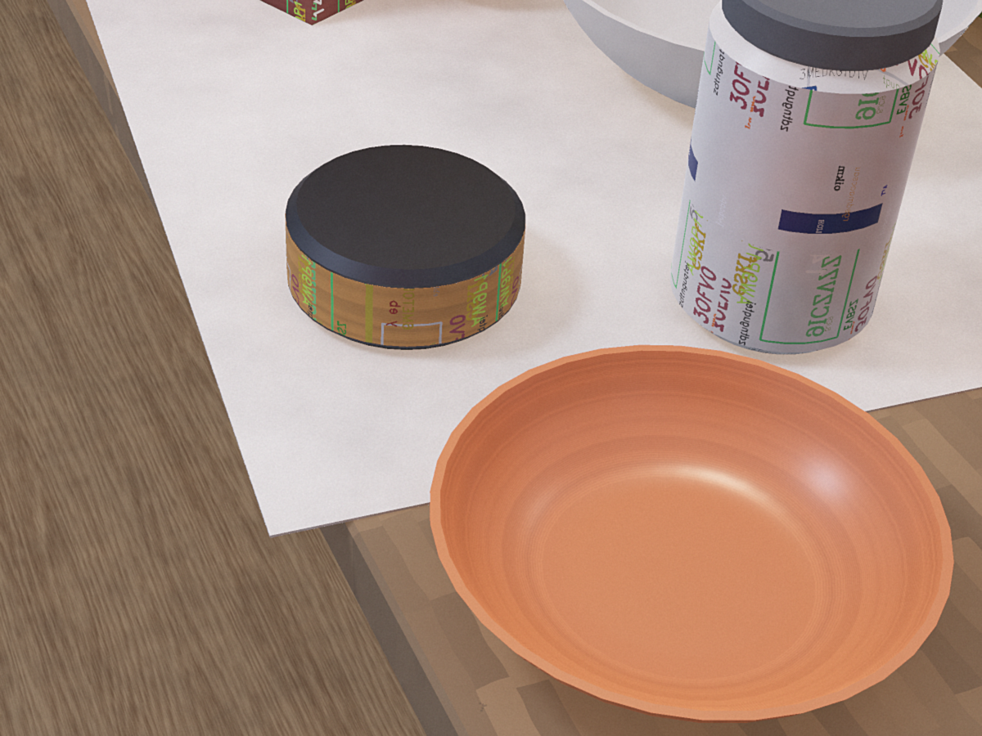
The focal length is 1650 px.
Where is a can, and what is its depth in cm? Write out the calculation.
Position in the image: (404, 246)
Opposite edges: (286, 247), (523, 247)
Span in pixels = 523 - 286 = 237 px
Physical span ≈ 8.2 cm
Distance from the camera = focal length · physical span / span in pixels = 1650 · 8.2 / 237 = 57.1 cm
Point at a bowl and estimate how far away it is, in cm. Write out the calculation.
Position in the image: (691, 533)
Opposite edges: (429, 496), (952, 571)
Span in pixels = √((952 - 429)² + (571 - 496)²) = 528 px
Physical span ≈ 15.0 cm
Distance from the camera = focal length · physical span / span in pixels = 1650 · 15.0 / 528 = 46.9 cm
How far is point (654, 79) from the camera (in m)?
0.672
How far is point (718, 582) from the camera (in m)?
0.494
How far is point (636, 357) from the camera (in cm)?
53.4
